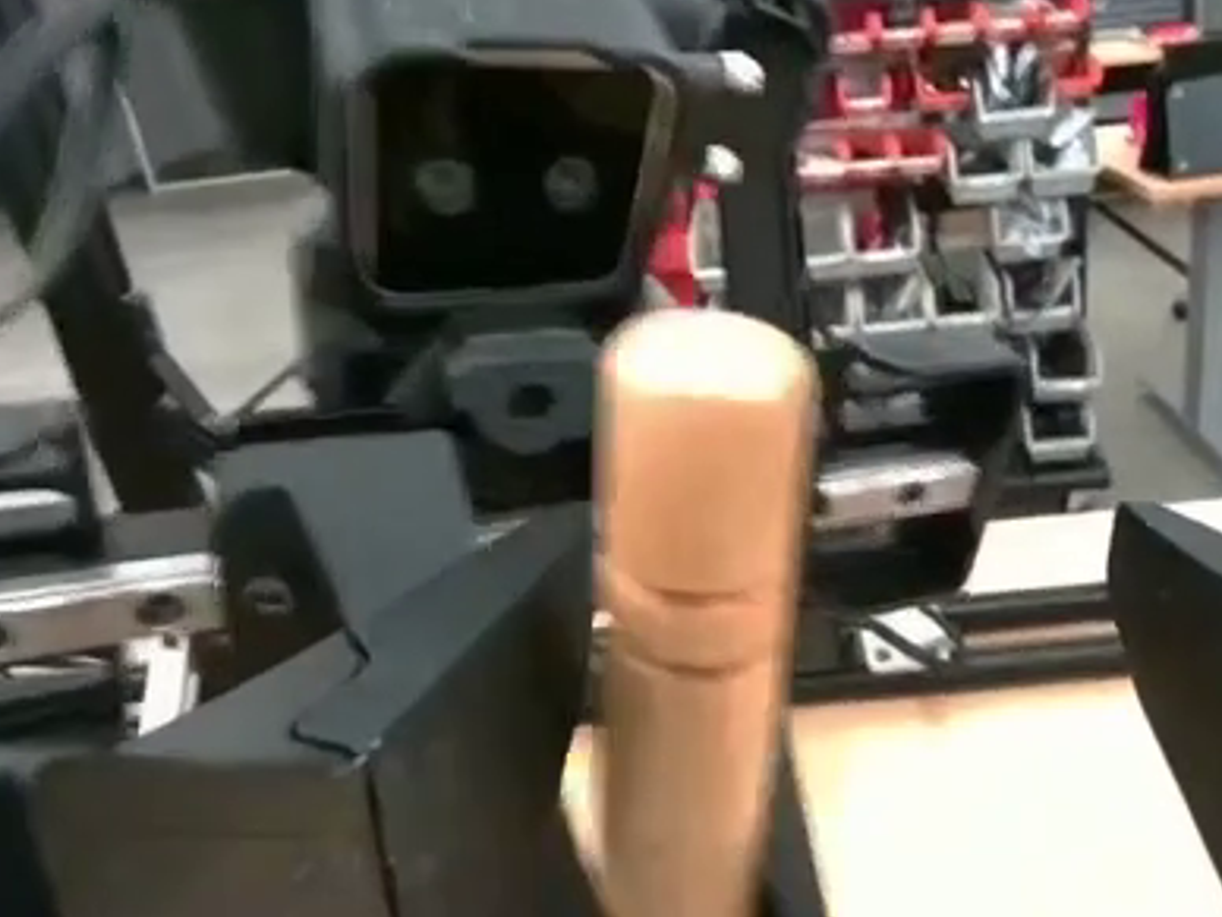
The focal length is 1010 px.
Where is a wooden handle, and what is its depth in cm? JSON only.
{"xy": [713, 382], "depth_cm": 7.0}
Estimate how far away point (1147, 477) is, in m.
2.605
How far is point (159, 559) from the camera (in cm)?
13.4
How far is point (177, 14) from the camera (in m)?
0.177
